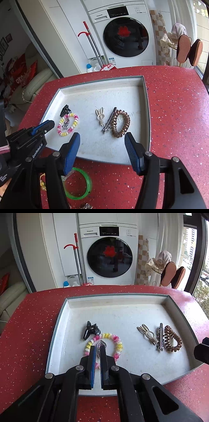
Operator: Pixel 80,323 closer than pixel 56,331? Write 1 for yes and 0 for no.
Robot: 0
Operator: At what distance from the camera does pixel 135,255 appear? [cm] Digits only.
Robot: 91.9
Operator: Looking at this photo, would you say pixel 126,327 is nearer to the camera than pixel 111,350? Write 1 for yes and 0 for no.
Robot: 0
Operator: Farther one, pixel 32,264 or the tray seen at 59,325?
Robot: pixel 32,264
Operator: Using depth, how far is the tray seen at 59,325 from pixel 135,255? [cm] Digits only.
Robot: 112.1
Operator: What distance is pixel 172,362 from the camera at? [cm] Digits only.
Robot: 14.5
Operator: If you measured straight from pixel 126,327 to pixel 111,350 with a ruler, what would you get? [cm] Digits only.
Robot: 6.4
